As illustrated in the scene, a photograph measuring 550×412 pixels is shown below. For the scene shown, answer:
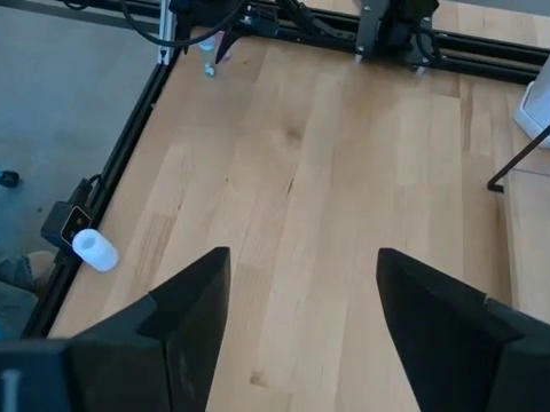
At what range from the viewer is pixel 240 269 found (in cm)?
46.4

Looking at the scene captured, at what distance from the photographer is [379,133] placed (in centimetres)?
57.0

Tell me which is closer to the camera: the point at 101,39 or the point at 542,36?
the point at 542,36

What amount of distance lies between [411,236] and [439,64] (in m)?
0.327

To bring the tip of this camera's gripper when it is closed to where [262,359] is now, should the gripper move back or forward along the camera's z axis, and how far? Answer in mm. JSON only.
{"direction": "forward", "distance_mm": 309}

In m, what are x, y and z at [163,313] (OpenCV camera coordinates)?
(-0.020, 0.019, 0.067)

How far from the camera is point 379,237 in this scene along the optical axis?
0.492 metres

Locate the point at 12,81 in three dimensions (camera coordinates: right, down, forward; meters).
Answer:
(-1.221, -0.577, 1.675)

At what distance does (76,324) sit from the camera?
427mm

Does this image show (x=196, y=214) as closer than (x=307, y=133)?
Yes

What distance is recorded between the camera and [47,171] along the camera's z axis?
1467 mm

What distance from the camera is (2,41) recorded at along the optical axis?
70.57 inches

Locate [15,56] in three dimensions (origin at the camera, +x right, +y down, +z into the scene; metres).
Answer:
(-1.259, -0.725, 1.748)

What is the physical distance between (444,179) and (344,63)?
260 mm

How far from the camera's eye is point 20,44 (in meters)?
1.790

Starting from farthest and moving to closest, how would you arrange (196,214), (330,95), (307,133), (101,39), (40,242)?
(101,39)
(40,242)
(330,95)
(307,133)
(196,214)

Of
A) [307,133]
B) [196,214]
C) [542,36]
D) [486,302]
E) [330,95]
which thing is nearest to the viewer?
[486,302]

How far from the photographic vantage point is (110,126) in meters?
1.581

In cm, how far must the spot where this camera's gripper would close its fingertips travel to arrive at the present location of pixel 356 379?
36.1

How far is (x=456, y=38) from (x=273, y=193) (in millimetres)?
449

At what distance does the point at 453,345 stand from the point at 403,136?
21.26 inches

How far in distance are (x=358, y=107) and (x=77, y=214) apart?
43.4 cm

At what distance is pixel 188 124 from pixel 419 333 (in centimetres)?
53.1

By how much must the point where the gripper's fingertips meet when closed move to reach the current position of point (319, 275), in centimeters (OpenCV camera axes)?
(4.6, 6.9, 35.6)

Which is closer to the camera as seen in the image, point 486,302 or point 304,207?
point 486,302

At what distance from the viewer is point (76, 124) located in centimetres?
158.0

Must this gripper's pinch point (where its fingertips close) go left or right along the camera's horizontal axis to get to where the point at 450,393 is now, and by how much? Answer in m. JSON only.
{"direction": "right", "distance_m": 0.026}
